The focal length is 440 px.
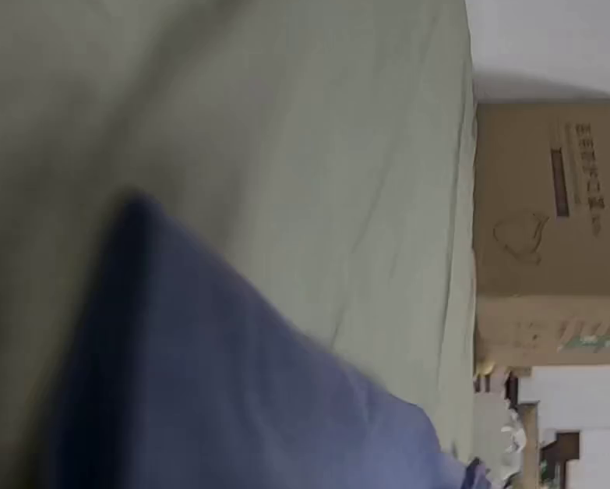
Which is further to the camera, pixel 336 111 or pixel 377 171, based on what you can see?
pixel 377 171

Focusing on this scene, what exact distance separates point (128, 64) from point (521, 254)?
90.2 centimetres

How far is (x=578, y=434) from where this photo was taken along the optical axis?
2688 mm

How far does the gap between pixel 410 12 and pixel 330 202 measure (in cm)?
23.1

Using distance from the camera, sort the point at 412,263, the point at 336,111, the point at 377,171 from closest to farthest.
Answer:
the point at 336,111, the point at 377,171, the point at 412,263

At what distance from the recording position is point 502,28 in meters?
0.921

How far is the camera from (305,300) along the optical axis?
0.544ft

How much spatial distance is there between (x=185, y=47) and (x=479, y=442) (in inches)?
34.93

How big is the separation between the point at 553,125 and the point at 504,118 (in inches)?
5.23

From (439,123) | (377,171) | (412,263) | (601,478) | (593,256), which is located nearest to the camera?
(377,171)

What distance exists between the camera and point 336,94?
194 millimetres

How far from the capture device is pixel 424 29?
38.6 cm

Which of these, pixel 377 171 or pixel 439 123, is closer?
pixel 377 171

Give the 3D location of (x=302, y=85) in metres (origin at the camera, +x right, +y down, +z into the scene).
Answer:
(-0.003, -0.060, 0.164)

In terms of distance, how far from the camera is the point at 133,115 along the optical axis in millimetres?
90

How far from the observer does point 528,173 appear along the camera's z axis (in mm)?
945

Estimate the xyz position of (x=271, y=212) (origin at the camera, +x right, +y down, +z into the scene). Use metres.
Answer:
(-0.011, -0.010, 0.144)

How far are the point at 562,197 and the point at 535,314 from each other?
28.1 centimetres

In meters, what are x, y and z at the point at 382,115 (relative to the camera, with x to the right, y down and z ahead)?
(0.044, -0.078, 0.260)

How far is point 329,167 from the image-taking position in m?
0.189

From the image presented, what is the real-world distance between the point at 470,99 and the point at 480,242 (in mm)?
328

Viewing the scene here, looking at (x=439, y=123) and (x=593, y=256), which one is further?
(x=593, y=256)

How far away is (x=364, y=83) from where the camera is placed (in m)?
0.228
